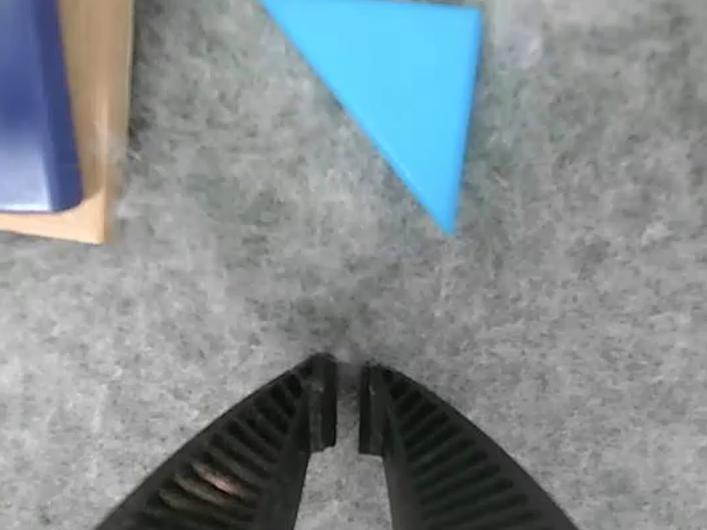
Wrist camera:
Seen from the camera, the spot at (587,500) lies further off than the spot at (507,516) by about 0.043 m.
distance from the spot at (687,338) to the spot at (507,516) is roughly 0.057 m
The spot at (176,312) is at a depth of 0.114 m.
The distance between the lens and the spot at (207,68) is 0.101 m.
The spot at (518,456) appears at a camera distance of 0.122 m.
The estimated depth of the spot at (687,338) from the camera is 0.113 m.
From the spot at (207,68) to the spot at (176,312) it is 0.044 m.
